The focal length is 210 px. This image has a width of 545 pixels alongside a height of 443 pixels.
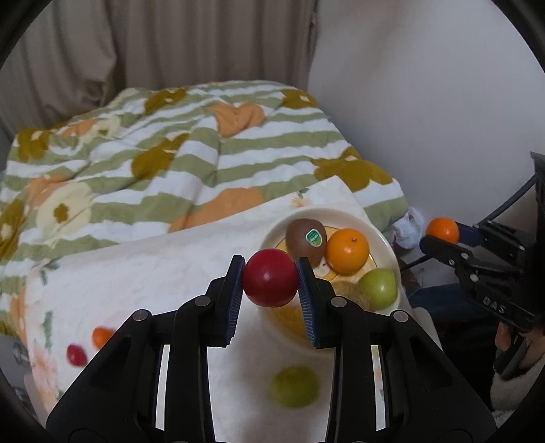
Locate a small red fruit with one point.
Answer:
(76, 354)

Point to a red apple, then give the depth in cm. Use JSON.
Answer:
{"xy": [270, 277], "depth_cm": 9.9}

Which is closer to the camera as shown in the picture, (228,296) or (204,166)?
(228,296)

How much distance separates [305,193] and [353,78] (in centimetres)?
78.6

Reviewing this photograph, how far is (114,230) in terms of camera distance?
1.400 ft

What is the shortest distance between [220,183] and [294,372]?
500 mm

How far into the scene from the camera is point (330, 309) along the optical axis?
7.0 cm

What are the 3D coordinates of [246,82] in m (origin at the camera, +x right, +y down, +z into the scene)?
(-0.136, -0.683, 0.993)

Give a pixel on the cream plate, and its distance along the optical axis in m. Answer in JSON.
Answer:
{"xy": [381, 241], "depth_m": 0.266}

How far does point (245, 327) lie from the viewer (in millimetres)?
216

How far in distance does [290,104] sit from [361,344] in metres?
0.959

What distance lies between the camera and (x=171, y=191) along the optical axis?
1.490 ft

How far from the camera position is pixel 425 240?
0.483 ft

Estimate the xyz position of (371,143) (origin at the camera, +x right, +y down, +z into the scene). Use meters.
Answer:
(0.439, -0.283, 0.822)

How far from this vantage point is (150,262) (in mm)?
243

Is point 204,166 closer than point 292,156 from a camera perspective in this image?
Yes

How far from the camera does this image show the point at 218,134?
0.666m

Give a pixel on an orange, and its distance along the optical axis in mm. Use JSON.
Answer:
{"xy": [347, 251], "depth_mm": 233}

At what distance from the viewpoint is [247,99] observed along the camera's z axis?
2.777 feet

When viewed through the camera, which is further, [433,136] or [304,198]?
[433,136]

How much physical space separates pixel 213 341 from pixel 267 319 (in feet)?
0.498
